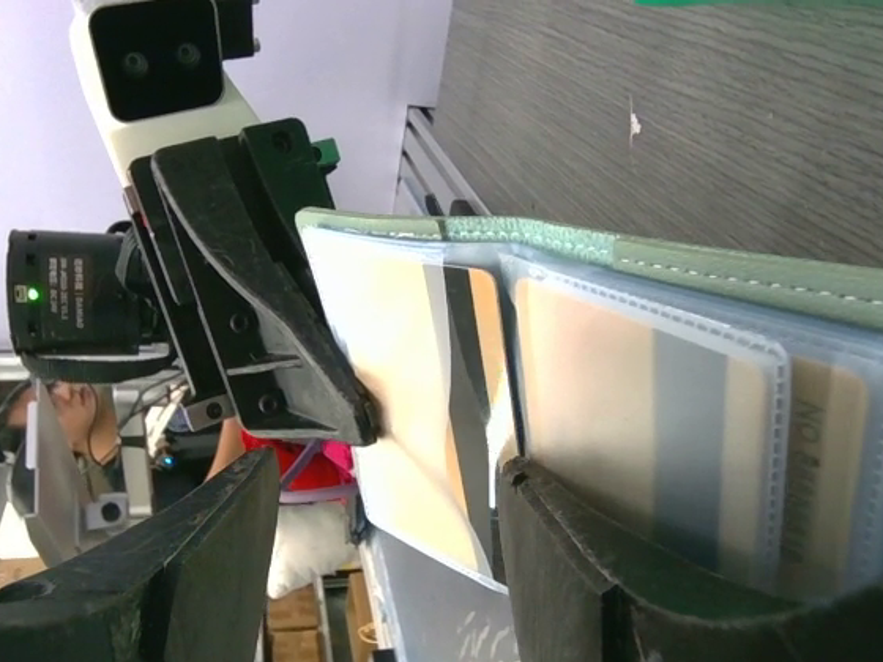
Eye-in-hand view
Looking at the image, how far left or right of the fingertips is the tan credit card at pixel x=410, y=379? Answer in a sentence.
For the fingers to line up with the tan credit card at pixel x=410, y=379, the hand should shift 0.2 inches right.
How far must you still advance to be level with the tan credit card at pixel x=410, y=379? Answer in a sentence.
Depth-wise, along the approach, the tan credit card at pixel x=410, y=379 lies in front of the fingers by 0.9 inches.
